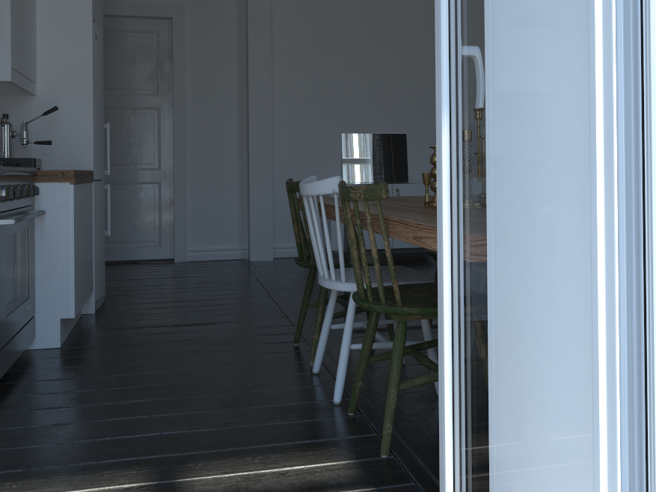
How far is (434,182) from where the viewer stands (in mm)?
2675

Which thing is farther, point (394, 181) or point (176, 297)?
point (394, 181)

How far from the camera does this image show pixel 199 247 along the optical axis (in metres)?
6.43

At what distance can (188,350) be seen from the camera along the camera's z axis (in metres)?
3.26

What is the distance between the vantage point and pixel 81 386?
273cm

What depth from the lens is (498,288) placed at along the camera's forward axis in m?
13.9

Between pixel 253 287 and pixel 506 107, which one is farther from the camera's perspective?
pixel 506 107

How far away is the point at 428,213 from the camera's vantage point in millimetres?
2218

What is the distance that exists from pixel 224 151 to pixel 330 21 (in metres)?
1.71

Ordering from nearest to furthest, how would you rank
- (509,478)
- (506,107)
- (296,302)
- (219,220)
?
(296,302) < (219,220) < (509,478) < (506,107)

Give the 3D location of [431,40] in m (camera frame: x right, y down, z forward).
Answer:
(1.09, -2.15, 6.73)

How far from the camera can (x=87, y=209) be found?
3792 millimetres

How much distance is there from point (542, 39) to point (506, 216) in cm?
403

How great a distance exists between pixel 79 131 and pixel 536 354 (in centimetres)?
1216

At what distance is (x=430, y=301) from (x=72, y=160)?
272 cm

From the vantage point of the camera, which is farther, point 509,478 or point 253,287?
point 509,478

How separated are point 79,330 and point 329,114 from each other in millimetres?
3681

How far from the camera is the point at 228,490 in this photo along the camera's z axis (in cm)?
186

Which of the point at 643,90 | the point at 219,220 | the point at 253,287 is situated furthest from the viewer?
the point at 219,220

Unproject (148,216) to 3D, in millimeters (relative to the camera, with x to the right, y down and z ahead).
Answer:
(-1729, -286, 6340)

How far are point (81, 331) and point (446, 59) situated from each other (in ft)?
9.78

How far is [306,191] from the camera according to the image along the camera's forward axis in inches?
99.7

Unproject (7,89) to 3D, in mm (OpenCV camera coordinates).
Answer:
(-1907, -927, 3818)
